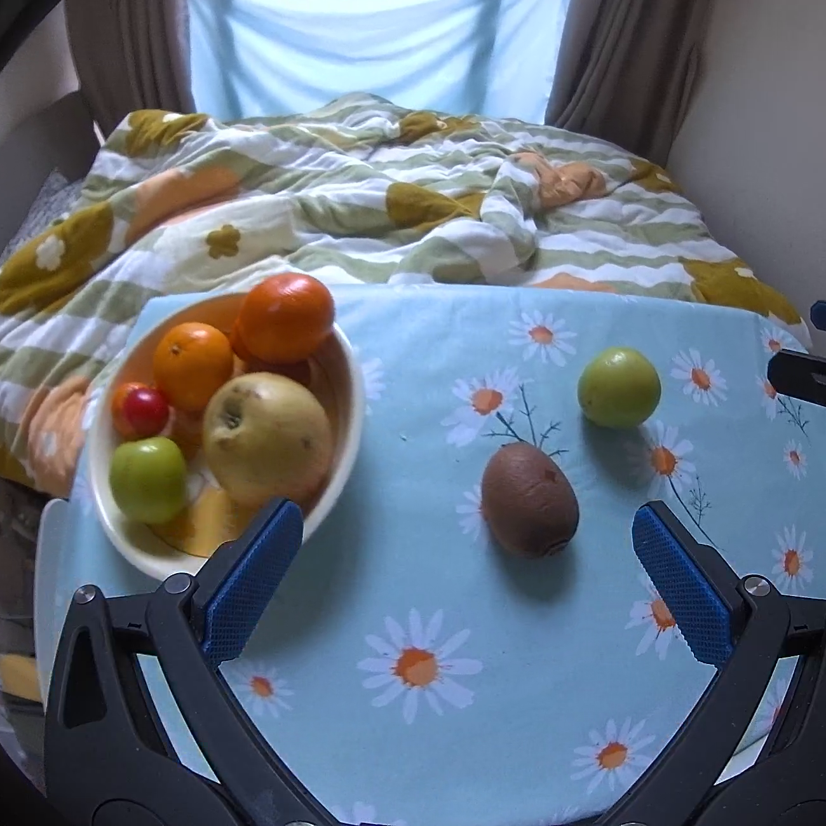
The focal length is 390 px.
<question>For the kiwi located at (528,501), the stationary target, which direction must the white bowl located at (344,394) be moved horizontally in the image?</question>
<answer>right</answer>
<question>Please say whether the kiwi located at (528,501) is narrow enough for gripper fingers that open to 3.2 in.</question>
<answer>Yes.</answer>
